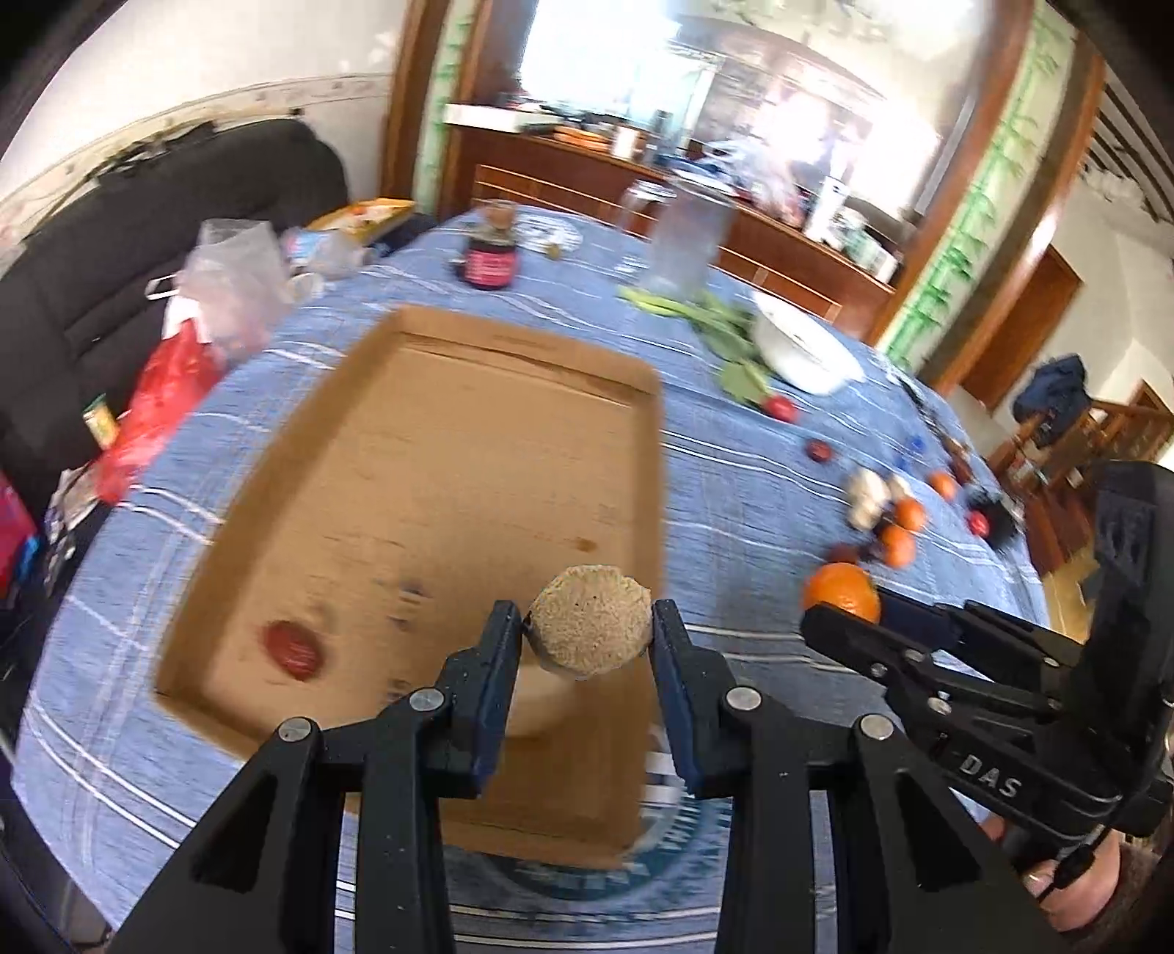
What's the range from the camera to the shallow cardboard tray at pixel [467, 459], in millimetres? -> That's 265 millimetres.
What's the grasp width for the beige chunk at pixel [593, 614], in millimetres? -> Probably around 30 millimetres.
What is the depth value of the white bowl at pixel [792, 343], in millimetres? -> Around 392 millimetres.
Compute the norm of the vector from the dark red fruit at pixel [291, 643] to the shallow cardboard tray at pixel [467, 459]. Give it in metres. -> Estimated: 0.149 metres.
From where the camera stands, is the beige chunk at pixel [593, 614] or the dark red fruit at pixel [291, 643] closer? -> The beige chunk, by the look of it.
